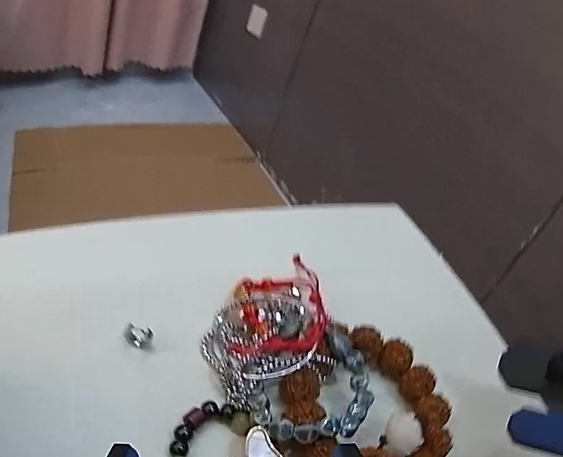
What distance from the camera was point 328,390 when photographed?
188mm

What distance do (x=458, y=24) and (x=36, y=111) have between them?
115.1 centimetres

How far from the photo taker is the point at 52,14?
115.5 cm

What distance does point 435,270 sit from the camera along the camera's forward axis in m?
0.290

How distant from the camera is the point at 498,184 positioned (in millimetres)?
609

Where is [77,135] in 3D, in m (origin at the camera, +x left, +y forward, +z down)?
(0.545, 1.098, -0.285)

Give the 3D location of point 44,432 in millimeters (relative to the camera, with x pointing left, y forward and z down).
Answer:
(89, 131, 73)

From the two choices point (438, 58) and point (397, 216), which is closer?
point (397, 216)

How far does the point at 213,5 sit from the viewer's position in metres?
1.427

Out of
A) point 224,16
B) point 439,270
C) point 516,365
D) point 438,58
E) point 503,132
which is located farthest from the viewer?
point 224,16

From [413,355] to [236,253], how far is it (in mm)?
113

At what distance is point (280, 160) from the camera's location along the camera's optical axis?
1135mm

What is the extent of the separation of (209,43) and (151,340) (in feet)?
4.889

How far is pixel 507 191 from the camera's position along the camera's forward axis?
594 mm

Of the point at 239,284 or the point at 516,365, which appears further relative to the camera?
the point at 239,284

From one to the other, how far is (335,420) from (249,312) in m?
0.062

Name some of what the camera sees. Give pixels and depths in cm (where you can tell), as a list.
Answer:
- red cord bracelet [284, 315]
- small silver ring [139, 336]
- white table [60, 301]: 18.0 cm
- grey-blue bead bracelet [351, 407]
- silver chain [229, 355]
- brown rough-bead bracelet [423, 407]

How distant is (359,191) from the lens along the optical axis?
2.907ft
